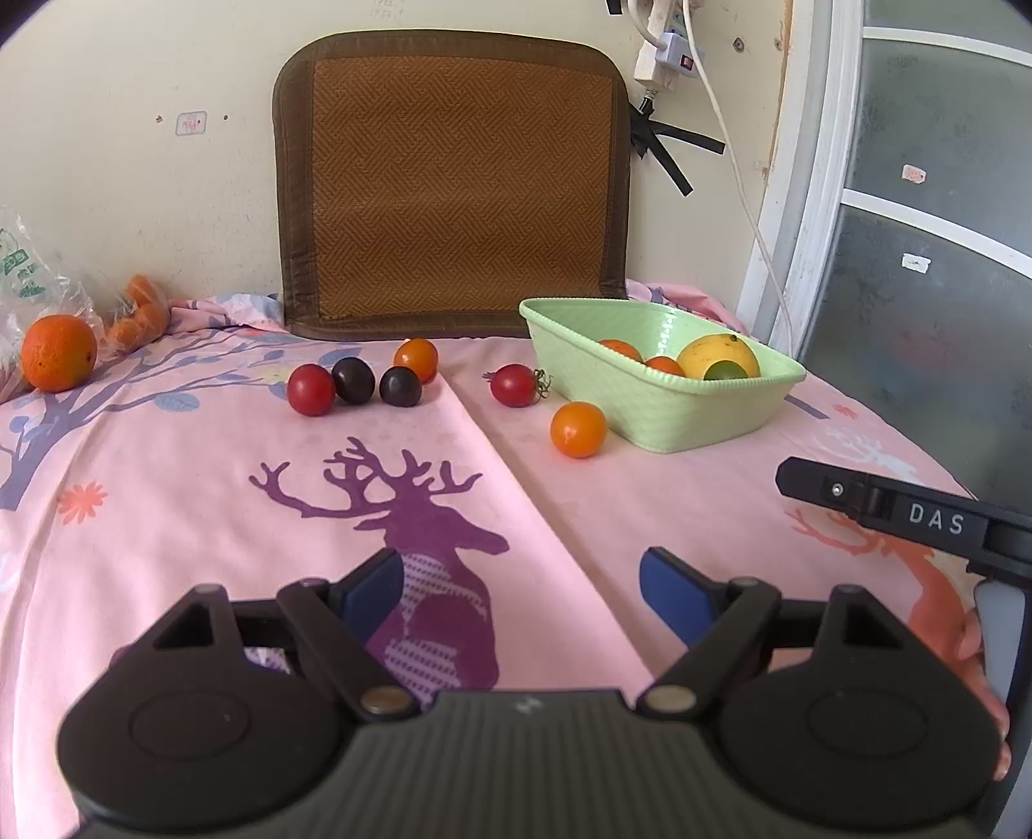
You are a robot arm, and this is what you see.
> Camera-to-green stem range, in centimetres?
30.8
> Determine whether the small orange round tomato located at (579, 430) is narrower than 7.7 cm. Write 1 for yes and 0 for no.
1
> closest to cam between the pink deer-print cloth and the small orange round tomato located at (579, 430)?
pink deer-print cloth
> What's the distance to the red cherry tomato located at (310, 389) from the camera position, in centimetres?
25.0
